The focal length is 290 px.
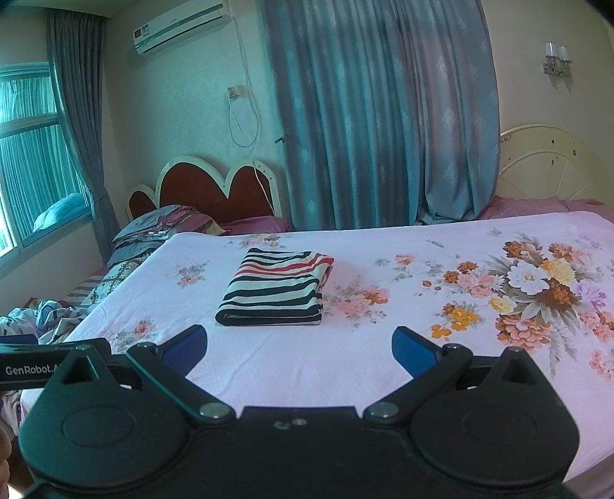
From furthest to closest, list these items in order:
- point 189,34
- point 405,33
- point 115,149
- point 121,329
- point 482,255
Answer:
point 115,149, point 189,34, point 405,33, point 482,255, point 121,329

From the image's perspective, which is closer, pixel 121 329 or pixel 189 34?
pixel 121 329

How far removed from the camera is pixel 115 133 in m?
1.982

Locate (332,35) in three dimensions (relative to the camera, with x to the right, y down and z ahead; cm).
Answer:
(19.6, -144.0, 140.2)

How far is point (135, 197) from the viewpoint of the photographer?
216.7 cm

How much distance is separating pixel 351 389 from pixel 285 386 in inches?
4.03

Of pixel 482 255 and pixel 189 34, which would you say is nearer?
pixel 482 255

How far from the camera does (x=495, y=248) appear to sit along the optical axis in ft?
2.215

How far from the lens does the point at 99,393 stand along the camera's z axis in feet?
0.171

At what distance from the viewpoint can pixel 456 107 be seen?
144.7 centimetres

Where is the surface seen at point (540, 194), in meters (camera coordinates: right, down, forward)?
(1.790, -0.510, 1.556)

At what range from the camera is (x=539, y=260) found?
0.577 metres

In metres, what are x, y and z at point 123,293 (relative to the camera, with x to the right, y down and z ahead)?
(-0.524, 0.094, 0.721)

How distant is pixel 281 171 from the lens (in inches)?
75.88

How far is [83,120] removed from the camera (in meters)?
1.541

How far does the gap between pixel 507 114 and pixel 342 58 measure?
1189 millimetres

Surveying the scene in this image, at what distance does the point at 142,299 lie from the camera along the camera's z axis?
0.696 meters

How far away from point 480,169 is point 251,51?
1.747m

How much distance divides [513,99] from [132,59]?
9.810 ft

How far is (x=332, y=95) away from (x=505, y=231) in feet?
4.490

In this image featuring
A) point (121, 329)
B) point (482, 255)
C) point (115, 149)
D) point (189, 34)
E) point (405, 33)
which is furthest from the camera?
point (115, 149)

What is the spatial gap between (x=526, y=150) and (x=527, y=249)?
148.0cm

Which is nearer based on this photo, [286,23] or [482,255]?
[482,255]
